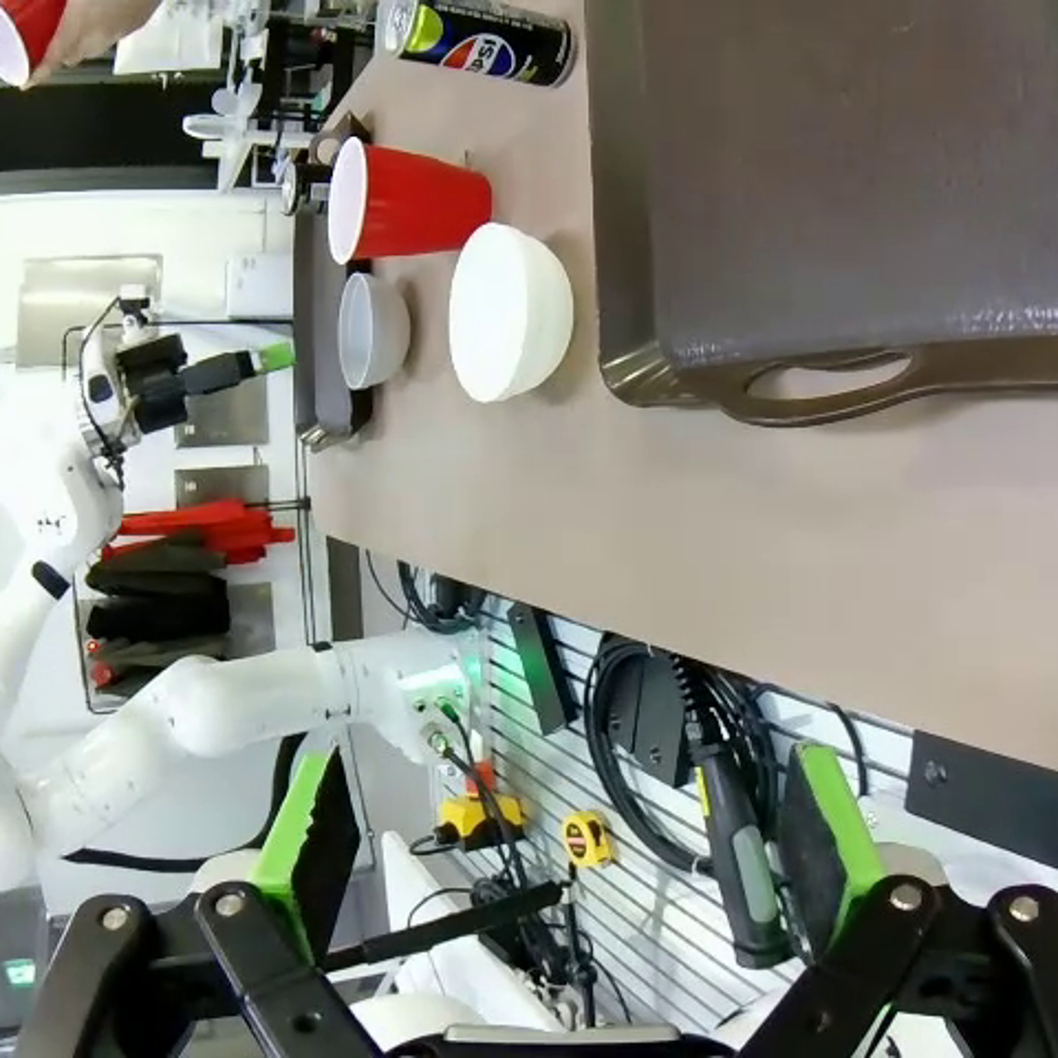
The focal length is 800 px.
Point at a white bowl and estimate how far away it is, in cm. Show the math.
Pixel: (512, 296)
Endpoints: (512, 228), (512, 395)
Apparent size = 395 - 228 = 167 px
Actual size: about 10.1 cm
Distance = focal length * actual size / apparent size = 800 * 10.1 / 167 = 48.4 cm
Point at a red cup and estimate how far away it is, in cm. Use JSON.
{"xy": [400, 203], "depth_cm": 52.5}
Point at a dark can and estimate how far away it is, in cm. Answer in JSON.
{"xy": [479, 38], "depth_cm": 42.4}
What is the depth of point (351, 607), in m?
4.316
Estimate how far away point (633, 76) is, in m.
0.395
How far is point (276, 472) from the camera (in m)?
4.207
